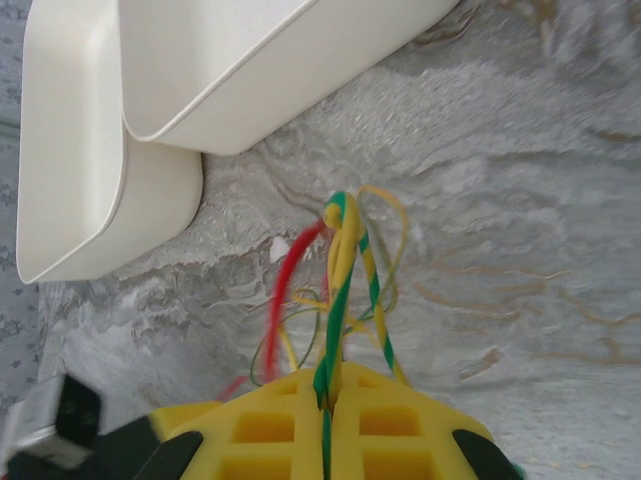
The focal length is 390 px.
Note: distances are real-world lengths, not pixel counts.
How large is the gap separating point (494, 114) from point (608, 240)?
7.7 centimetres

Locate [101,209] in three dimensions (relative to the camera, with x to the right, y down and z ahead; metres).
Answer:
(-0.269, -0.038, 0.475)

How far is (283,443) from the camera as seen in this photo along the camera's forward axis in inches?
2.39

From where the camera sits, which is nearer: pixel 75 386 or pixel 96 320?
pixel 75 386

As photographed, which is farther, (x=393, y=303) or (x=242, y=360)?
(x=242, y=360)

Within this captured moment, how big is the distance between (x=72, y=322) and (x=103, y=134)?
246 mm

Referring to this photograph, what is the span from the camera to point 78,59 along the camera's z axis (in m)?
0.525

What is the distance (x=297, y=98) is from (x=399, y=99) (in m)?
0.062

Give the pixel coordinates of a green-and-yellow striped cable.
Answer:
(341, 289)

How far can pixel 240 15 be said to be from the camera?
1.066ft

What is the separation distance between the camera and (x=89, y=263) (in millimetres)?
363

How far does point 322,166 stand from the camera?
257 mm

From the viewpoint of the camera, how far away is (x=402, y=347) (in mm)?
208

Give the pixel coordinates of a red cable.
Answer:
(282, 285)

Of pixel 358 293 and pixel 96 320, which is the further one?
pixel 96 320

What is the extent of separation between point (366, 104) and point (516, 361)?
16.4 cm

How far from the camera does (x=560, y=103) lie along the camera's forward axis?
171mm

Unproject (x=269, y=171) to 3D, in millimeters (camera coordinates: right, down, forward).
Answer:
(-38, -51, 289)

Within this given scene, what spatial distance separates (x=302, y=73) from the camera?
217mm
